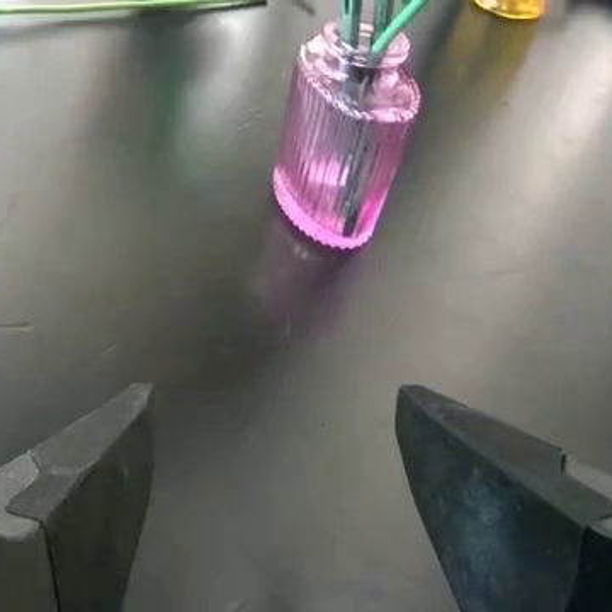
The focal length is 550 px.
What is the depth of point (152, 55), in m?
0.352
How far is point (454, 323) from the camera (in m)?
0.227
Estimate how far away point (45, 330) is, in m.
0.207
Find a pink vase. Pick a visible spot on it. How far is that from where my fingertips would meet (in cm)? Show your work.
Where the fingertips would meet: pixel (280, 407), depth ≈ 11.0 cm
Pink vase: pixel (345, 140), depth ≈ 20.7 cm
Ahead = object depth - fingertip depth = 20.7 - 11.0 = 9.7 cm
Right of the fingertips ≈ 3.4 cm
Down from the fingertips ≈ -8.3 cm
Total distance = √(ahead² + right² + down²) = √(9.7² + 3.4² + (-8.3)²) = 13.2 cm
